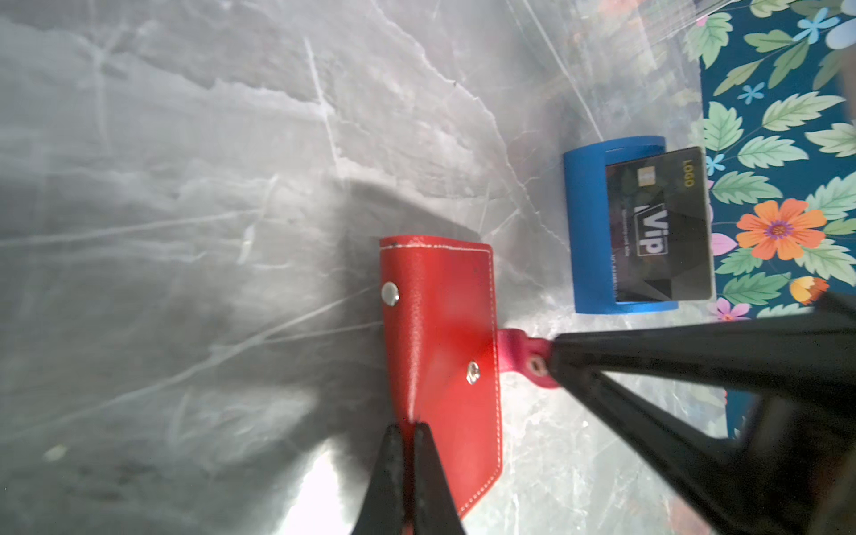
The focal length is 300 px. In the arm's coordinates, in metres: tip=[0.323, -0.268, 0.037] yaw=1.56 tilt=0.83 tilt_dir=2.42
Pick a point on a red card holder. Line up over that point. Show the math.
Red card holder: pixel (441, 318)
Going straight down, the gripper lands at: (371, 419)
Error right in the image ~ 0.014 m
Error up in the image ~ 0.035 m
Image right, in the arm's axes = (cos(yaw), sin(yaw)) = (cos(1.56), sin(1.56)) = (0.011, 1.000)
Image up, in the arm's axes = (-sin(yaw), cos(yaw)) = (-1.000, 0.011)
Move = error right * image right + error up * image up = 0.014 * (0.011, 1.000) + 0.035 * (-1.000, 0.011) = (-0.035, 0.014) m
New position = tip + move = (0.323, -0.268) + (-0.035, 0.014) = (0.288, -0.254) m
Distance to move = sqrt((-0.035)**2 + 0.014**2) = 0.038 m
Lined up before the move (within 0.02 m)? 0.038 >= 0.02, so no
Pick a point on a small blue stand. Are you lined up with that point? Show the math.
Small blue stand: pixel (586, 160)
Going straight down, the gripper lands at: (371, 419)
Error right in the image ~ 0.149 m
Error up in the image ~ 0.132 m
Image right, in the arm's axes = (cos(yaw), sin(yaw)) = (cos(1.56), sin(1.56)) = (0.011, 1.000)
Image up, in the arm's axes = (-sin(yaw), cos(yaw)) = (-1.000, 0.011)
Move = error right * image right + error up * image up = 0.149 * (0.011, 1.000) + 0.132 * (-1.000, 0.011) = (-0.130, 0.150) m
New position = tip + move = (0.323, -0.268) + (-0.130, 0.150) = (0.193, -0.118) m
Distance to move = sqrt((-0.130)**2 + 0.150**2) = 0.198 m
Lined up (within 0.02 m)? 0.198 >= 0.02, so no
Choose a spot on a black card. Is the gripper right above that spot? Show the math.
Black card: pixel (655, 188)
Going straight down, the gripper lands at: (371, 419)
Error right in the image ~ 0.175 m
Error up in the image ~ 0.110 m
Image right, in the arm's axes = (cos(yaw), sin(yaw)) = (cos(1.56), sin(1.56)) = (0.011, 1.000)
Image up, in the arm's axes = (-sin(yaw), cos(yaw)) = (-1.000, 0.011)
Move = error right * image right + error up * image up = 0.175 * (0.011, 1.000) + 0.110 * (-1.000, 0.011) = (-0.108, 0.176) m
New position = tip + move = (0.323, -0.268) + (-0.108, 0.176) = (0.215, -0.092) m
Distance to move = sqrt((-0.108)**2 + 0.176**2) = 0.206 m
Lined up (within 0.02 m)? 0.206 >= 0.02, so no
